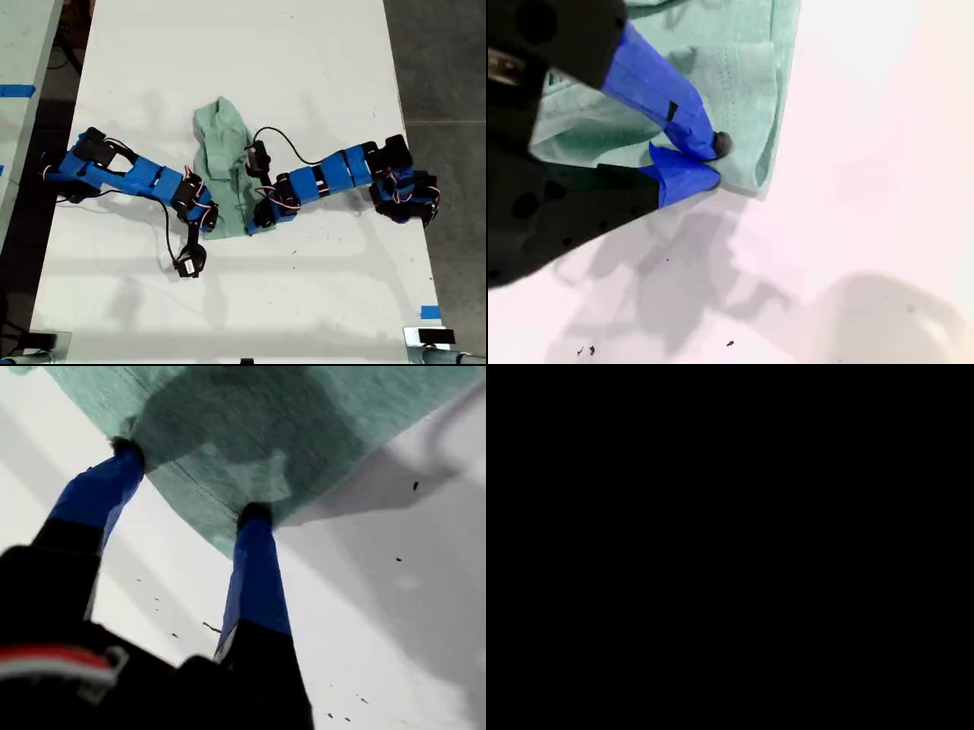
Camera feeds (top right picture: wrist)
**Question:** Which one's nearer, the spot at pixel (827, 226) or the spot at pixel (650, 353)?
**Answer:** spot at pixel (827, 226)

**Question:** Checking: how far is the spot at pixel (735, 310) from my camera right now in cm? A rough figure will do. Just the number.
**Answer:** 14

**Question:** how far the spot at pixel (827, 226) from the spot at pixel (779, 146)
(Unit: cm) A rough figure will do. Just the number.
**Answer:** 4

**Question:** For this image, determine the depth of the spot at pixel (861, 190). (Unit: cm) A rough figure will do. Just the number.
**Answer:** 13

